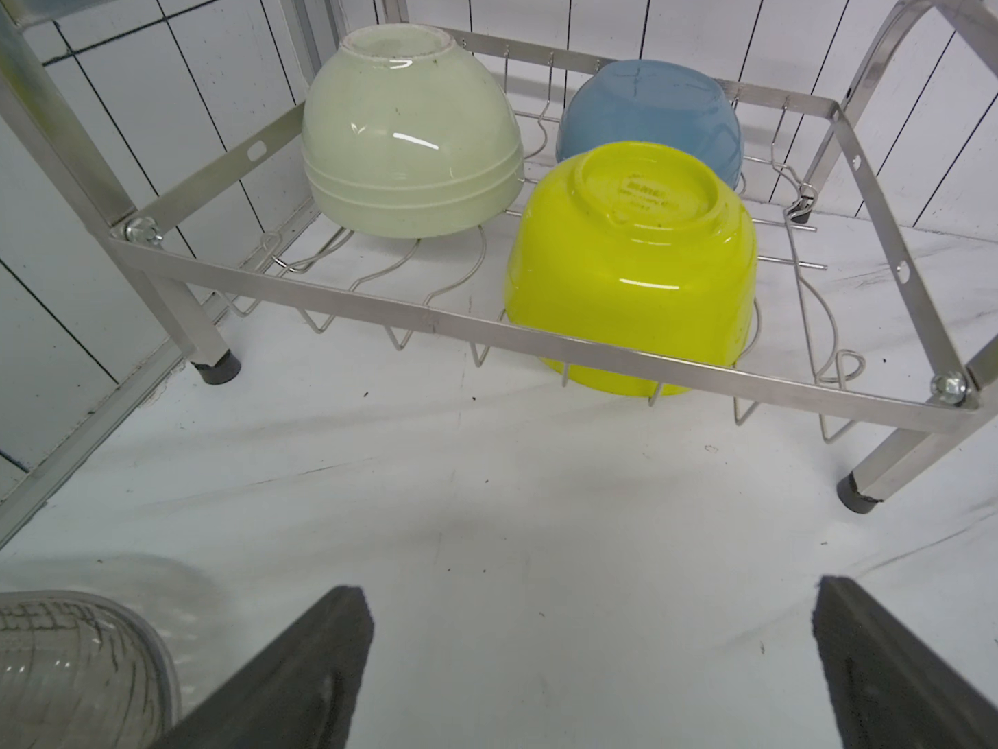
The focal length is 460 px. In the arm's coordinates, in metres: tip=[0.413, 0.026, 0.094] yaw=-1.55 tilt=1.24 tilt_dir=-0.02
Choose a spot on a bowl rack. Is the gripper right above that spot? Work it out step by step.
Bowl rack: at (968, 387)
Where the gripper would land: (539, 680)
Offset right in the image: about 0.138 m
Offset up in the image: about 0.066 m
Image right, in the arm's axes = (cos(yaw), sin(yaw)) = (cos(-1.55), sin(-1.55)) = (0.021, -1.000)
Image up, in the arm's axes = (-sin(yaw), cos(yaw)) = (1.000, 0.021)
Move = offset right * image right + offset up * image up = 0.138 * (0.021, -1.000) + 0.066 * (1.000, 0.021) = (0.069, -0.137) m
Goal = tip + move = (0.413, 0.026) + (0.069, -0.137) = (0.482, -0.111) m
Distance to move = sqrt(0.069^2 + (-0.137)^2) = 0.153 m
Lined up (within 0.02 m)? 0.153 >= 0.02, so no
